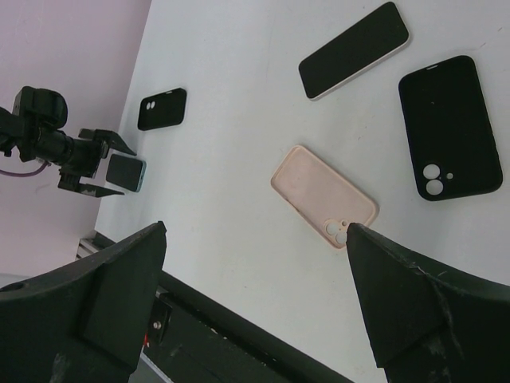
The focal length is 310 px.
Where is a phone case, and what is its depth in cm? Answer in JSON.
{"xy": [324, 199], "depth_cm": 41.0}
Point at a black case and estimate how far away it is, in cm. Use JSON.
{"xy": [449, 129], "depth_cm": 33.0}
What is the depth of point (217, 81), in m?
0.575
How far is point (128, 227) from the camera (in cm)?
69.3
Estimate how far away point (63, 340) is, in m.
0.072
